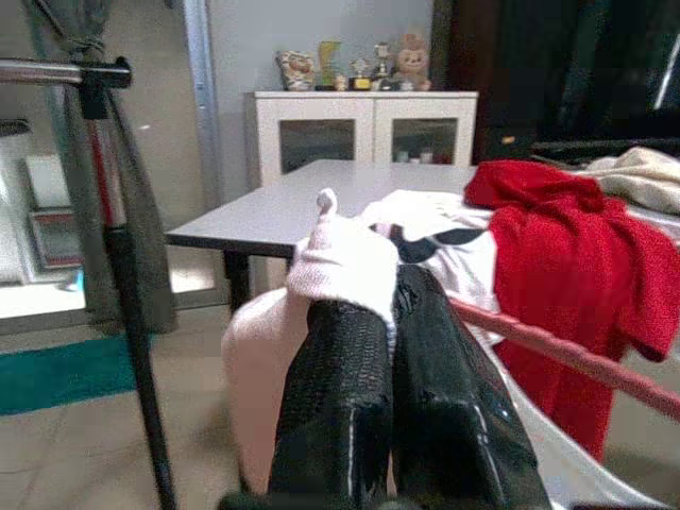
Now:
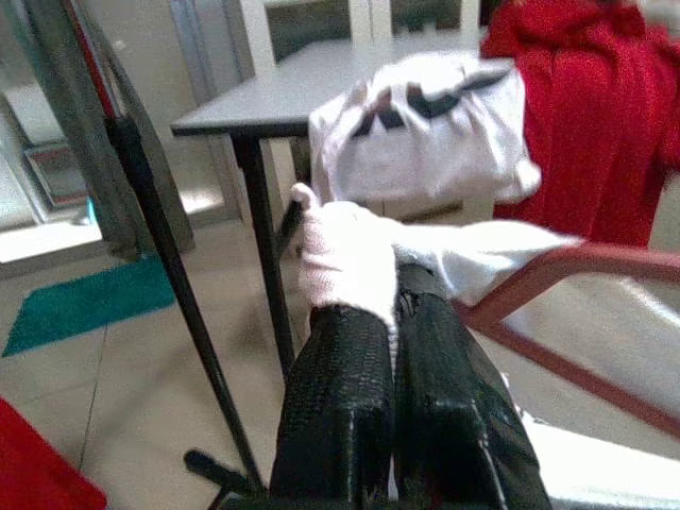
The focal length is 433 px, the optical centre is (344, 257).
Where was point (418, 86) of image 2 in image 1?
[400, 231]
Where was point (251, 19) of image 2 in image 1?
[265, 130]
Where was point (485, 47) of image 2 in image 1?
[468, 194]
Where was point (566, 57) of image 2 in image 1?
[534, 222]
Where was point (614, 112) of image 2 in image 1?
[575, 280]
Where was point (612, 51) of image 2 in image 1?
[574, 221]
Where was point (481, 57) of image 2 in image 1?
[464, 203]
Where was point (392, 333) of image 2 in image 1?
on the gripper
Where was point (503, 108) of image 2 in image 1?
[475, 263]
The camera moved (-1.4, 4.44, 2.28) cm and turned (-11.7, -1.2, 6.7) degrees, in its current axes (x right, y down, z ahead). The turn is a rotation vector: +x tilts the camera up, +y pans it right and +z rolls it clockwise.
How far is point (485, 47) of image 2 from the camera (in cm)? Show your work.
In image 1: (468, 194)
Lens distortion: small
With the camera's turn undone = (468, 194) rotated by (11.7, 1.2, -6.7) degrees = (471, 83)
Parallax in y = 83 - 47 = 36 px
Pixels from centre = 83 - 257 = -174 px
Depth = (focal length * move down - pixels from centre * move ahead) / parallax = (433 * 4.44 - (-174) * 2.28) / 36 = (1922.52 - (-396.72)) / 36 = 2319.24 / 36 = 64.4 cm
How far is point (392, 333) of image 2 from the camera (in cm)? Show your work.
In image 1: it moves with the camera, so can't triangulate
Estimated depth ~ 7.2 cm
